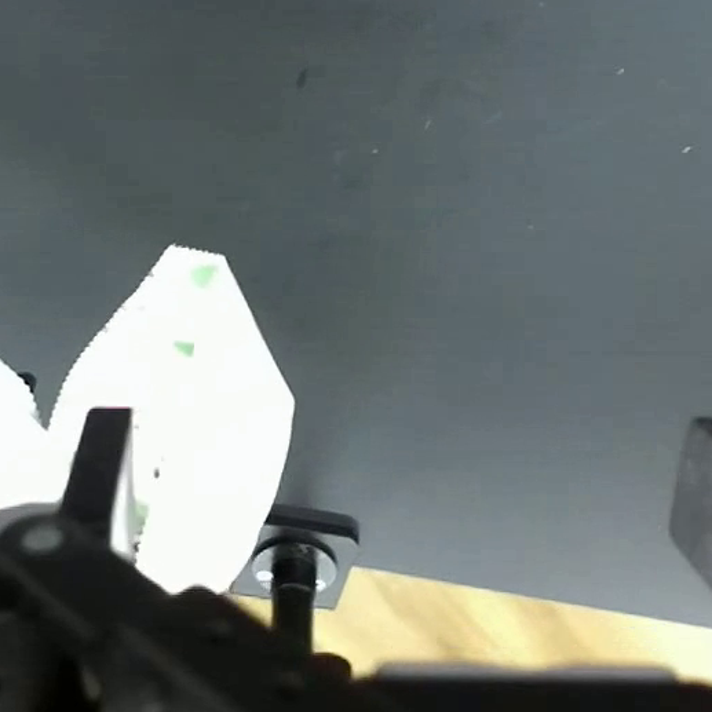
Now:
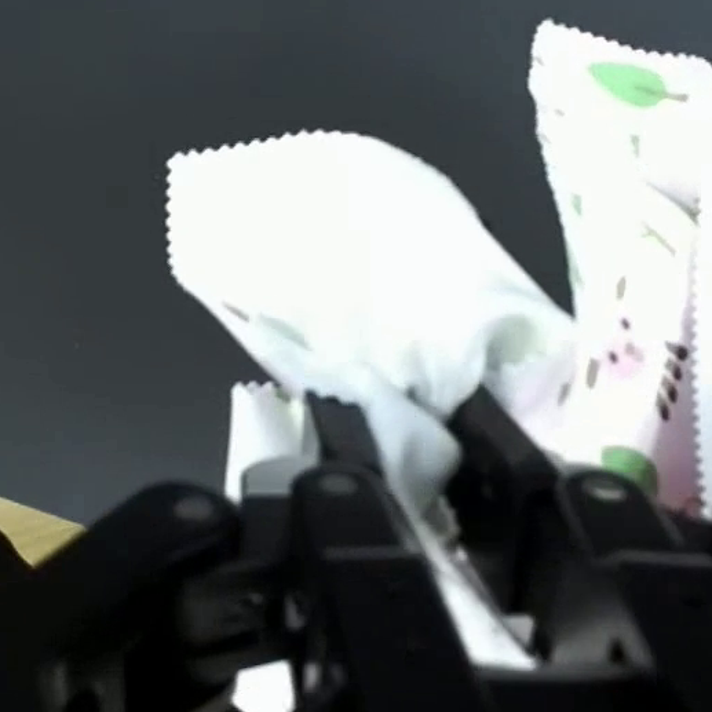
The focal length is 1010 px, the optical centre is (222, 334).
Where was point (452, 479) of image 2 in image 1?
moved
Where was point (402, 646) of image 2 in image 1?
on the gripper
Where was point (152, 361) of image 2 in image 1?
hidden
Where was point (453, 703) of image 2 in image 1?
on the gripper
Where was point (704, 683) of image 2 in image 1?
on the gripper
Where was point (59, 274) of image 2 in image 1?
out of view
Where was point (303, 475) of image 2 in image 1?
on the gripper
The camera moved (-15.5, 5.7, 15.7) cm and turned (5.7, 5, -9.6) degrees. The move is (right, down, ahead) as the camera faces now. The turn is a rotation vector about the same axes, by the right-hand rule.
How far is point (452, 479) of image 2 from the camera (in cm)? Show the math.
In image 1: it moved, so can't triangulate
Estimated depth ≈ 15.9 cm
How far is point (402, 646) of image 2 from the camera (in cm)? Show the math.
In image 1: it moves with the camera, so can't triangulate
Estimated depth ≈ 9.0 cm
